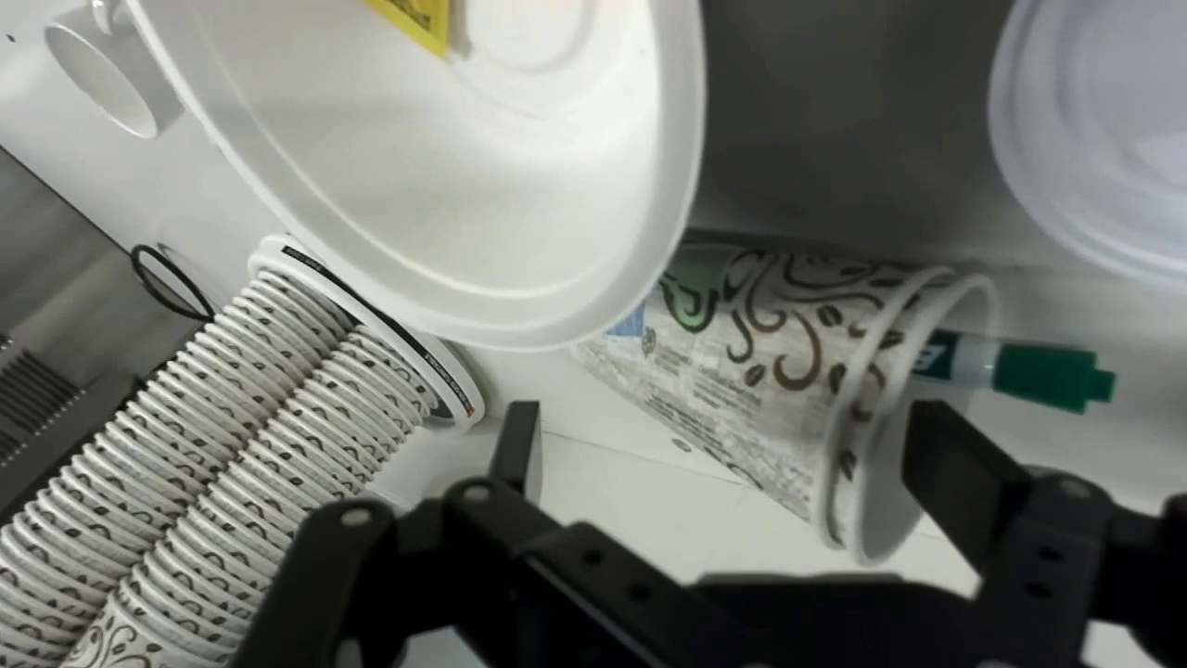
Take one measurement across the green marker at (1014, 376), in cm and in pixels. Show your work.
Actual size ≈ 1.5 cm
Edge pixels: (1010, 395), (1022, 343)
Size in the image = √((1022 − 1010)² + (395 − 343)²) = 53 px
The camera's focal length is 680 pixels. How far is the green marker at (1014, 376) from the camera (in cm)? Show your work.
Distance from the camera = focal length × actual size / size in the image = 680 × 1.5 / 53 = 19.2 cm
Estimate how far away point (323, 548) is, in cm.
9.9
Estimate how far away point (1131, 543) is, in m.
0.111
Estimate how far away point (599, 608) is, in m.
0.082
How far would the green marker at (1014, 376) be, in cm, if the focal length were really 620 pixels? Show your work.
Distance from the camera = focal length × actual size / size in the image = 620 × 1.5 / 53 = 17.5 cm
